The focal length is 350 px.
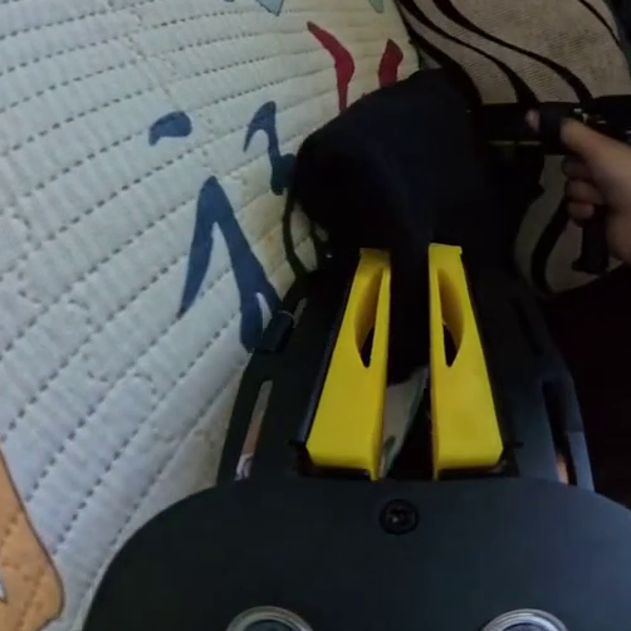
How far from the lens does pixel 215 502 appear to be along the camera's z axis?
0.060 metres

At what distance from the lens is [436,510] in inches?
2.00

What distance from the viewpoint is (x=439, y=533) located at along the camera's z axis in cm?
4.8

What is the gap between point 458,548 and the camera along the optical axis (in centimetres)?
4.6

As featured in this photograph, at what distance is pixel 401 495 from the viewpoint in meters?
0.054

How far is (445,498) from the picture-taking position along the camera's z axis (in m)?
0.052

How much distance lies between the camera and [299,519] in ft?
0.180

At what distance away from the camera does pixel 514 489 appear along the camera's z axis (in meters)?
0.049
